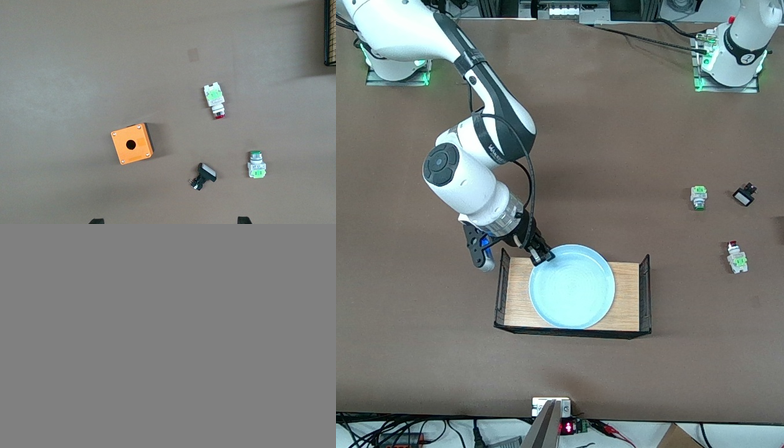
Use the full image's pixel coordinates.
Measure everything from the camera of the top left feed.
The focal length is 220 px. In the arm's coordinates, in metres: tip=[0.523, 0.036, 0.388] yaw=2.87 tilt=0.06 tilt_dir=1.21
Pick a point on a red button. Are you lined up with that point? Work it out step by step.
Red button: at (215, 100)
Where the gripper would land: (183, 139)
Gap right in the image ≈ 0.077 m
Gap up in the image ≈ 0.093 m
Image right, in the arm's axes = (cos(yaw), sin(yaw)) = (cos(2.87), sin(2.87)) = (-0.963, 0.268)
Image up, in the arm's axes = (-sin(yaw), cos(yaw)) = (-0.268, -0.963)
Move = gap right · image right + gap up · image up = 0.077 · (-0.963, 0.268) + 0.093 · (-0.268, -0.963) = (-0.099, -0.069) m
New position = tip + move = (0.523, 0.036) + (-0.099, -0.069) = (0.424, -0.033) m
Distance to move = √((-0.099)² + (-0.069)²) = 0.121 m
Lined up (within 0.02 m)? 0.121 ≥ 0.02, so no
